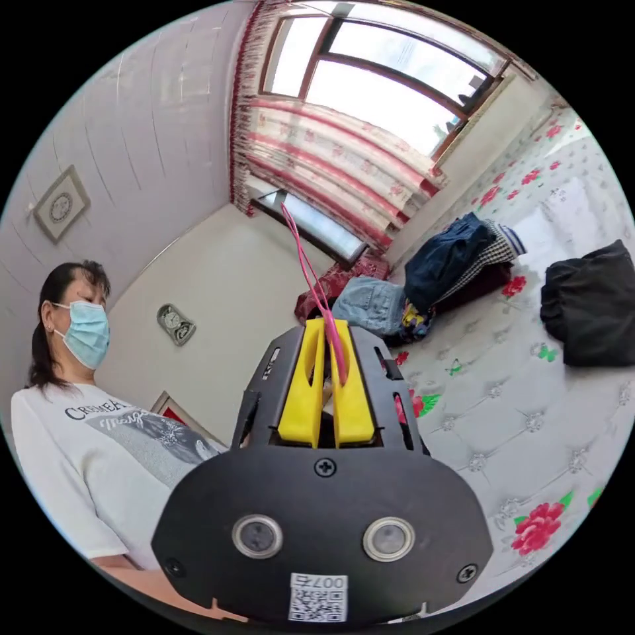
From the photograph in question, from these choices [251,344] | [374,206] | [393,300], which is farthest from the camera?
[251,344]

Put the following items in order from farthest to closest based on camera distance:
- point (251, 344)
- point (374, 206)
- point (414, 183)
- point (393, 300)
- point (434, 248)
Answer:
point (251, 344) → point (374, 206) → point (414, 183) → point (393, 300) → point (434, 248)

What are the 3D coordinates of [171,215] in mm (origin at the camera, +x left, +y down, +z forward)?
(2205, -1630, 1996)

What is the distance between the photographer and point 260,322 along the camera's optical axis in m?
2.471

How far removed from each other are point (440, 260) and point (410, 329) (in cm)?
32.0

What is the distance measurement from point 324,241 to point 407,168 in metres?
1.355

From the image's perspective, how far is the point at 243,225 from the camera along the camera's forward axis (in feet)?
9.408

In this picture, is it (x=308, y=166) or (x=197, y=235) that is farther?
(x=197, y=235)

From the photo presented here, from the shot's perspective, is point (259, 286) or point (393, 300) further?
point (259, 286)

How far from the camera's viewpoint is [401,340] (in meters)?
0.892

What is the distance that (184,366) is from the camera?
2017 mm

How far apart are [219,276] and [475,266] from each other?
290.2cm

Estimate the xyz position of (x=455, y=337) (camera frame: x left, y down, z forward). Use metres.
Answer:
(-0.508, 0.051, 0.568)

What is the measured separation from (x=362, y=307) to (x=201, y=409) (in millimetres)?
2256

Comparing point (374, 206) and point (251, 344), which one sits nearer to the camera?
point (374, 206)

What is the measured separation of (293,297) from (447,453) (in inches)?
101.88

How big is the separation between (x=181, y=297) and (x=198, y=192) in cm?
168.6

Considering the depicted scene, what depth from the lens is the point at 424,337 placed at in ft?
2.502

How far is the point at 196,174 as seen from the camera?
70.65 inches

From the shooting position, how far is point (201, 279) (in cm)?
241.4

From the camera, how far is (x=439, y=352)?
0.602 m

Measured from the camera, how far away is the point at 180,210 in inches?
81.71

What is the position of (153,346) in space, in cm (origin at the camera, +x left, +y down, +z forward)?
(226.8, 32.0, 196.1)
